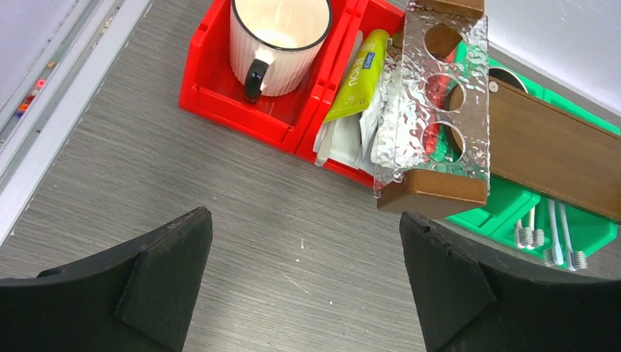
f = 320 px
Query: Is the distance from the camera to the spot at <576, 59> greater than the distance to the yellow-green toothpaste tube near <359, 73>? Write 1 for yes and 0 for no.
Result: 1
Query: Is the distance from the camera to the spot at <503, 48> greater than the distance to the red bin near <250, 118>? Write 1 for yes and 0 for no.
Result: 1
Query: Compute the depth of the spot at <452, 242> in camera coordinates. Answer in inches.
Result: About 3.9in.
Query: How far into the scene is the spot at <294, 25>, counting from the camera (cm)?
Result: It's roughly 30.8cm from the lens.
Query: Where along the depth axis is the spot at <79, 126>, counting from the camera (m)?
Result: The spot at <79, 126> sits about 0.298m away.
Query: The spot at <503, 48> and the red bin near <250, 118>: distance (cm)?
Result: Straight line: 42.1cm.
